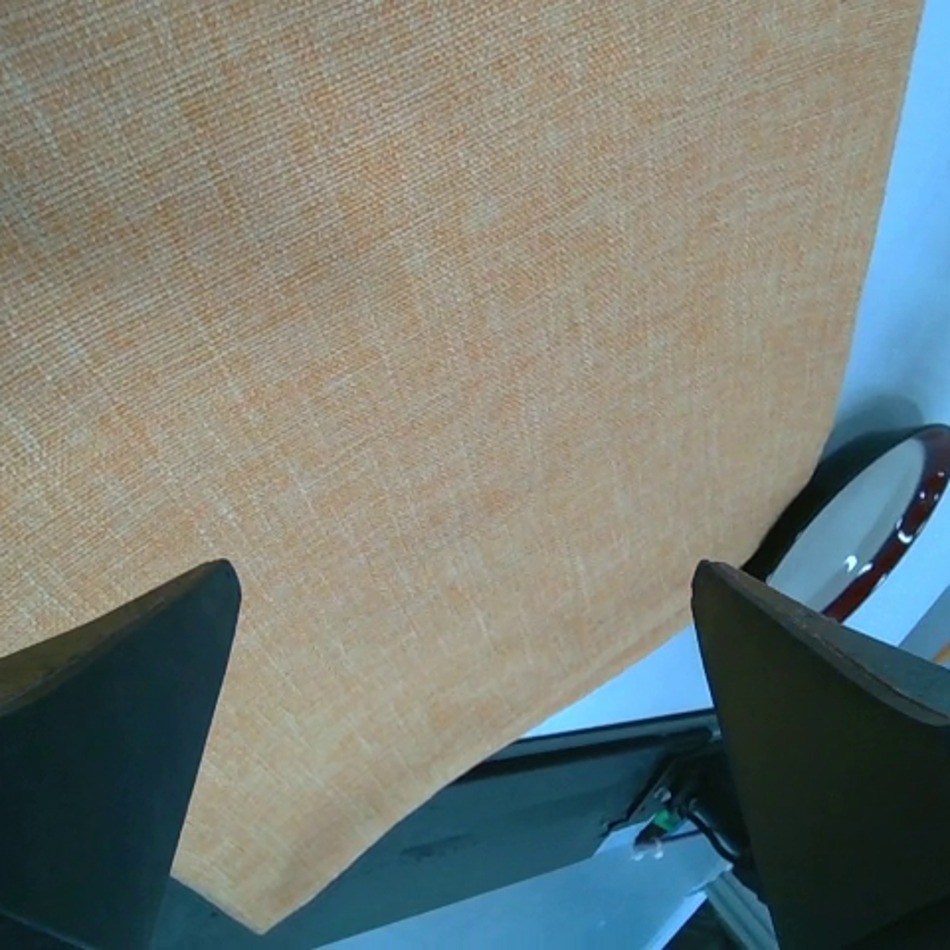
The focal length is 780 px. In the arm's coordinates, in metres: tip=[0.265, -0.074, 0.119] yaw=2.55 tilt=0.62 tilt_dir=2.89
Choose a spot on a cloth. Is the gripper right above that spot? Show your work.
Cloth: at (436, 315)
Going straight down, the gripper lands at: (263, 357)
Offset right in the image ≈ 0.054 m
Offset up in the image ≈ -0.003 m
Image right, in the arm's axes = (cos(yaw), sin(yaw)) = (cos(2.55), sin(2.55)) = (-0.830, 0.558)
Image up, in the arm's axes = (-sin(yaw), cos(yaw)) = (-0.558, -0.830)
Move = offset right × image right + offset up × image up = 0.054 × (-0.830, 0.558) + (-0.003) × (-0.558, -0.830) = (-0.043, 0.033) m
Goal = tip + move = (0.265, -0.074) + (-0.043, 0.033) = (0.222, -0.041) m
Length of the move = √((-0.043)² + 0.033²) = 0.054 m
Lined up (within 0.02 m)? 0.054 ≥ 0.02, so no
